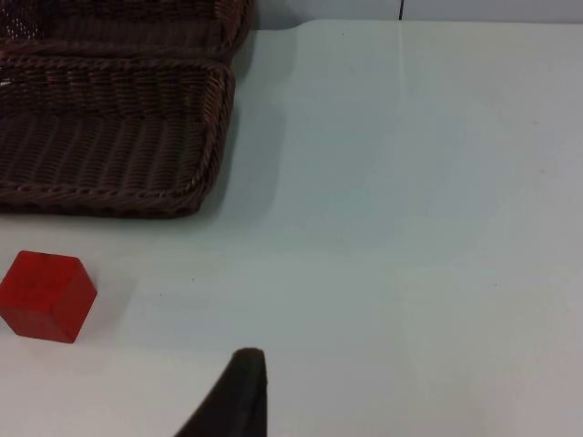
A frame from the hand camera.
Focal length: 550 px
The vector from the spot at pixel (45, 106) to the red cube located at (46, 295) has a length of 0.27 m.
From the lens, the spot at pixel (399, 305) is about 0.45 m away.
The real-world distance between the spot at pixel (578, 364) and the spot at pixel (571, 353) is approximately 0.01 m.
